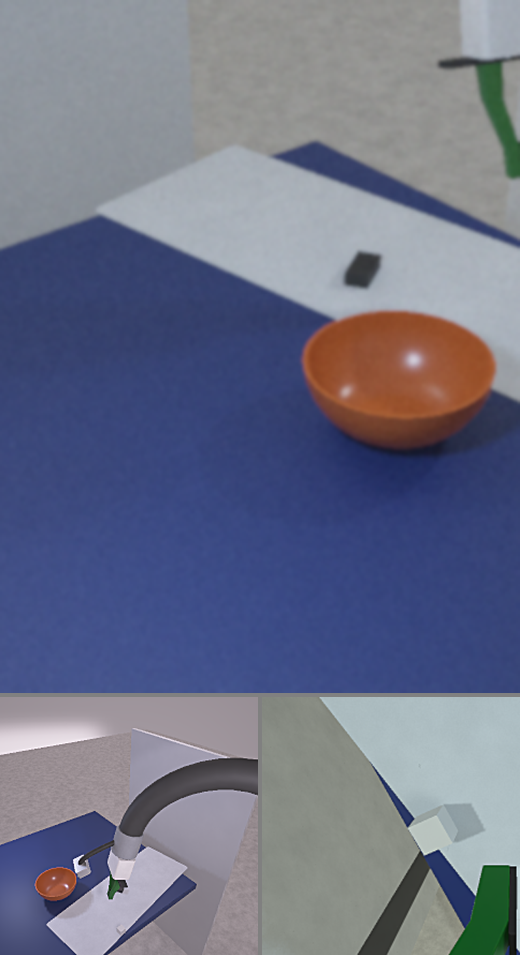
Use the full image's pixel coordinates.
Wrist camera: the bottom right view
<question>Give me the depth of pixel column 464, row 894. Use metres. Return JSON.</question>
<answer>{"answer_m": 0.267}</answer>
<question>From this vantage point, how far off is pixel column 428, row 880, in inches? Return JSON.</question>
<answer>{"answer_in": 42.8}</answer>
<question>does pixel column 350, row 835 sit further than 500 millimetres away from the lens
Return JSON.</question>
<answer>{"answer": true}</answer>
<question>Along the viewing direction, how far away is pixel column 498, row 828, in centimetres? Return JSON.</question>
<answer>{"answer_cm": 24.2}</answer>
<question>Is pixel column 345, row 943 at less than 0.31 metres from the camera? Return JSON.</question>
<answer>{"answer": false}</answer>
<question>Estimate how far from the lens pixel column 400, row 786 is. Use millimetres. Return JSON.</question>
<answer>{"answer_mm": 252}</answer>
